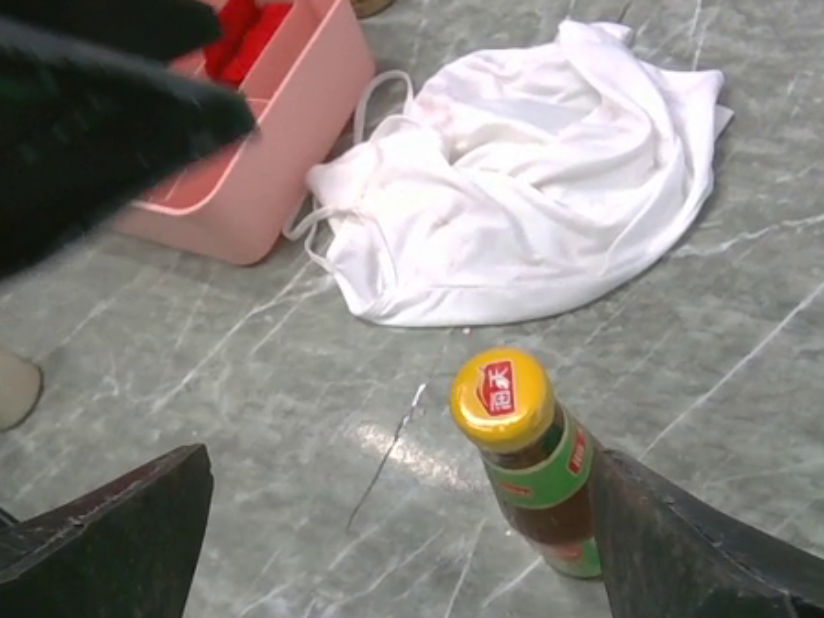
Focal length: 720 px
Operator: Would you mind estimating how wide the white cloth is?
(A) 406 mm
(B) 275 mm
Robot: B
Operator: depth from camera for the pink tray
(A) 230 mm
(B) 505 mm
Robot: B
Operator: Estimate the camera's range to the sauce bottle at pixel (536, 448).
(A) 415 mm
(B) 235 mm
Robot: B
